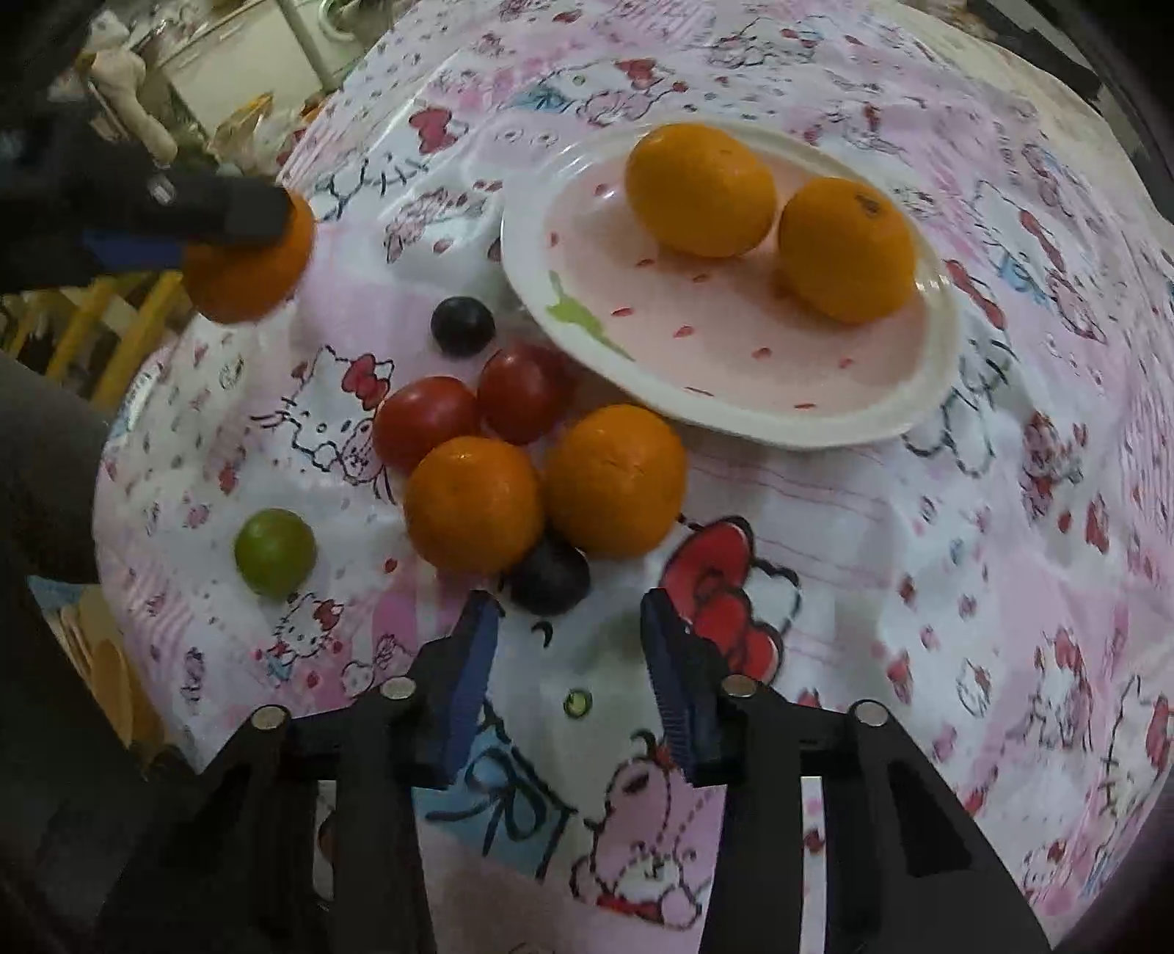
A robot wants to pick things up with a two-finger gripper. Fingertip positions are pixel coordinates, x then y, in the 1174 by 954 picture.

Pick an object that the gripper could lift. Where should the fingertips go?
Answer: [[248, 619], [316, 494]]

